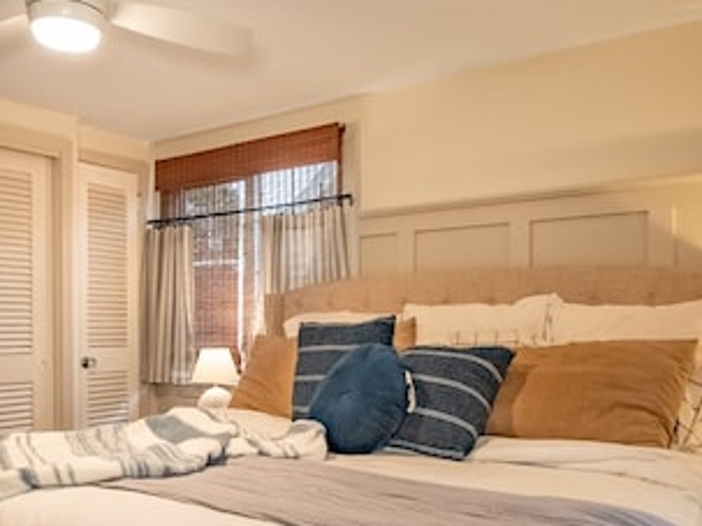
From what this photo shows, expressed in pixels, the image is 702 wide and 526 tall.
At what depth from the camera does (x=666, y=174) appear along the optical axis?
3.01 meters

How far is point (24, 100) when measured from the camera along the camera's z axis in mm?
3914

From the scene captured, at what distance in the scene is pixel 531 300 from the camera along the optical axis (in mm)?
2960

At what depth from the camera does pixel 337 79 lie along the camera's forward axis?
364 cm

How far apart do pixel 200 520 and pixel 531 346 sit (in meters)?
1.63

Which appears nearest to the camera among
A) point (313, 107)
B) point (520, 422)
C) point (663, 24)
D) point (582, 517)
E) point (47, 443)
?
point (582, 517)

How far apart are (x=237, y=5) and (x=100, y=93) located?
4.30ft

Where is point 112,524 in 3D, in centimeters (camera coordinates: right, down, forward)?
(-48, 53, 144)

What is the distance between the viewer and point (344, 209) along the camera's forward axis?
3.85 meters

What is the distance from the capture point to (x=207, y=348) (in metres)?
4.19

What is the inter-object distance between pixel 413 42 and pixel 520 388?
1.52 meters

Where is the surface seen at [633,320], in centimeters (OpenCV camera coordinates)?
(99, 21, 269)

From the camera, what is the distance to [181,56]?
10.9 ft

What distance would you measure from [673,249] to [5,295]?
3155mm

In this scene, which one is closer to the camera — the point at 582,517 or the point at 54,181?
the point at 582,517

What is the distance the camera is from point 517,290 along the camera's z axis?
312cm

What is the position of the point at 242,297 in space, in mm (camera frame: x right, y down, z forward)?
(-621, 204, 4189)

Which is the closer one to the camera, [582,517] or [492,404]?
[582,517]

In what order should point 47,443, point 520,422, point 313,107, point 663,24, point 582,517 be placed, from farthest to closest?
point 313,107, point 663,24, point 520,422, point 47,443, point 582,517

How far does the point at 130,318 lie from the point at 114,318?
121mm

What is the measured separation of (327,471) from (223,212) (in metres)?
2.63

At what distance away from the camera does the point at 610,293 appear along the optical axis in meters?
2.92
